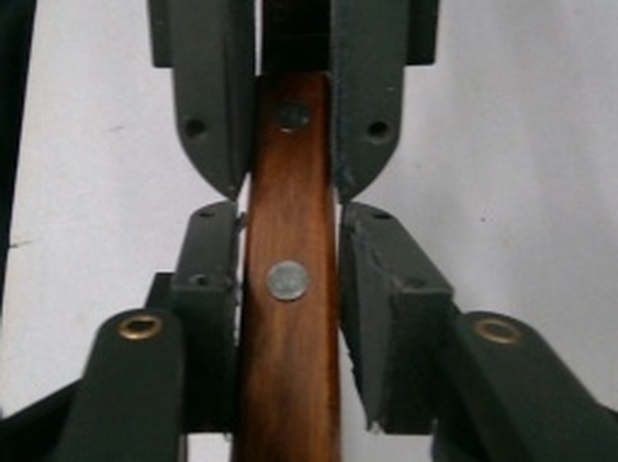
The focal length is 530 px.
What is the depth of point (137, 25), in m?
0.173
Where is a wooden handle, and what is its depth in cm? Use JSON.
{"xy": [288, 426], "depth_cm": 6.3}
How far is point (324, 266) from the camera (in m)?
0.071
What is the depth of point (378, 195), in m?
0.141
